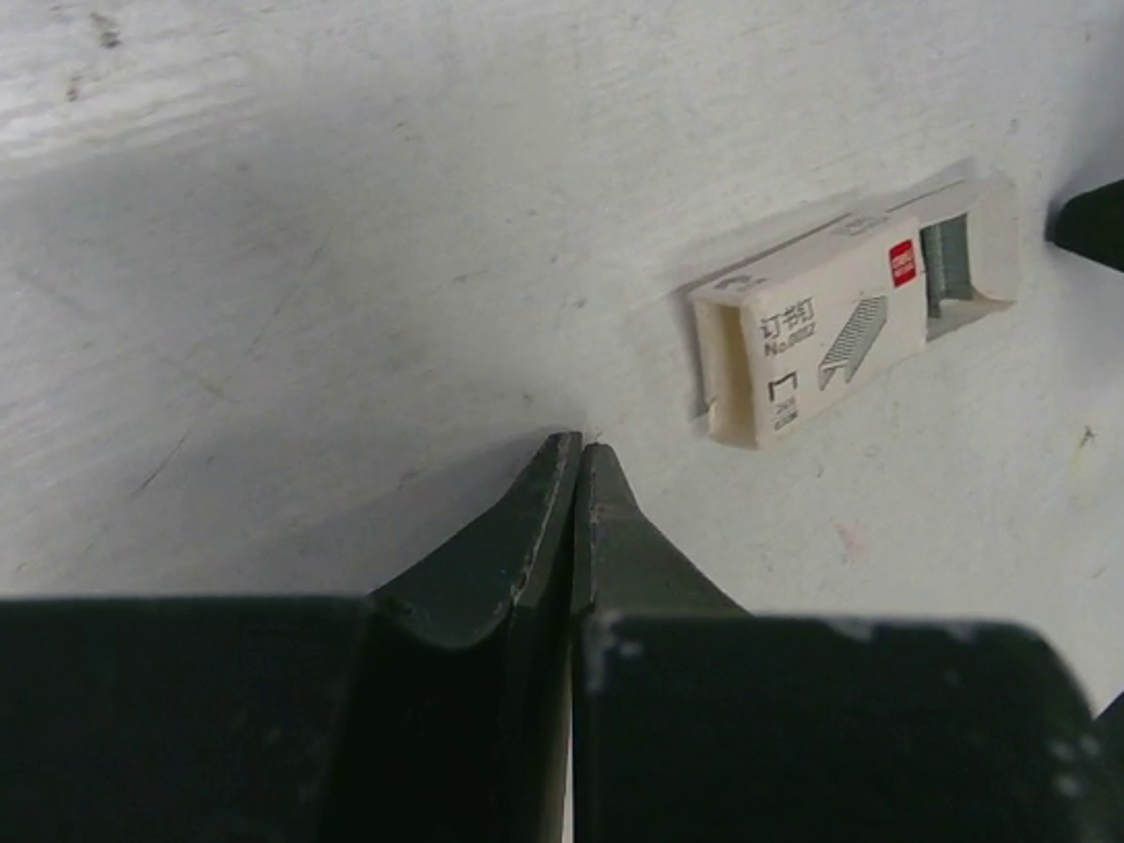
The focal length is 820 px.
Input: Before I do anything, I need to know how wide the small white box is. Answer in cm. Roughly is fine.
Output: 3
